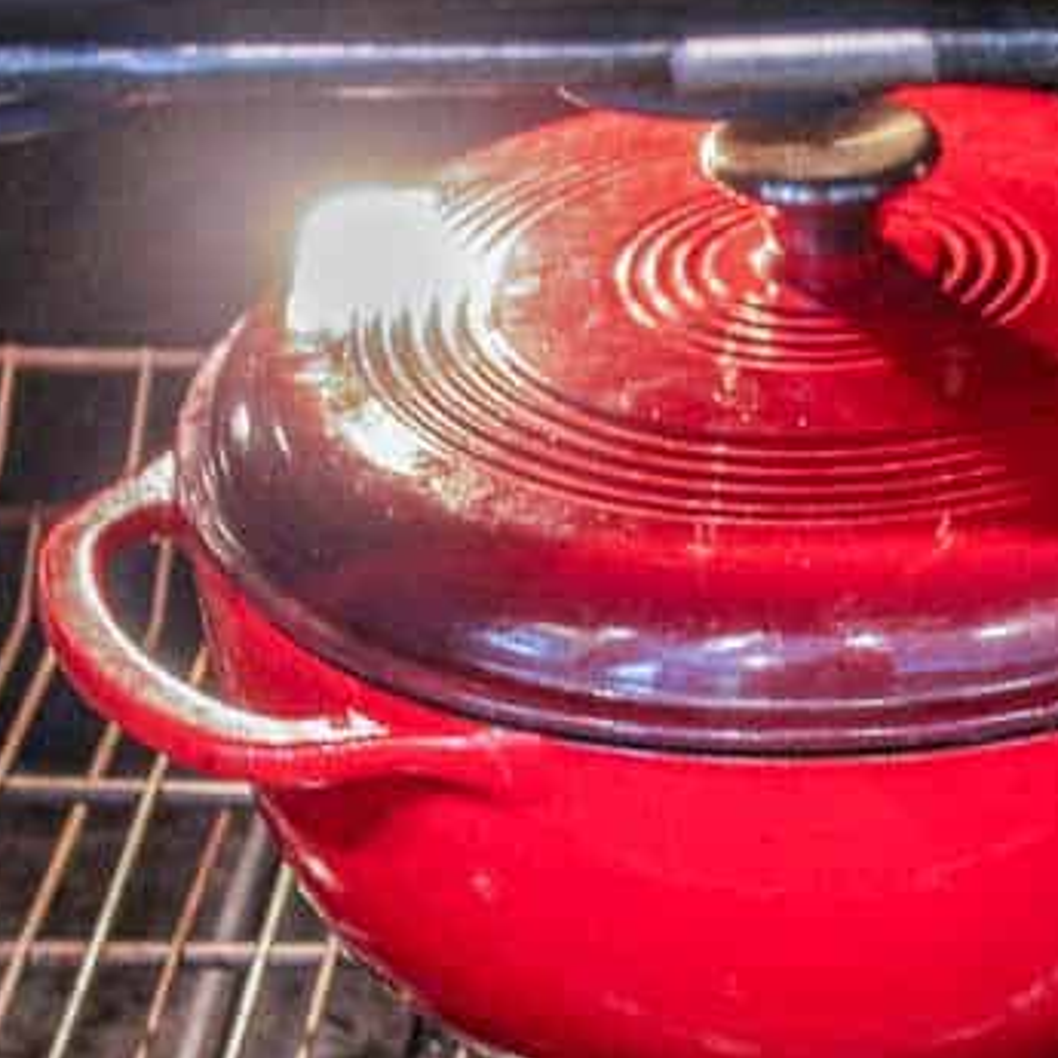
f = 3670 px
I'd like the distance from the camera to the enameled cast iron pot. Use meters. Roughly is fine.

0.71 m.

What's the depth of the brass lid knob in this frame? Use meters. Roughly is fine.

0.76 m.

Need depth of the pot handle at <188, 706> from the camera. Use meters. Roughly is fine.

0.74 m.

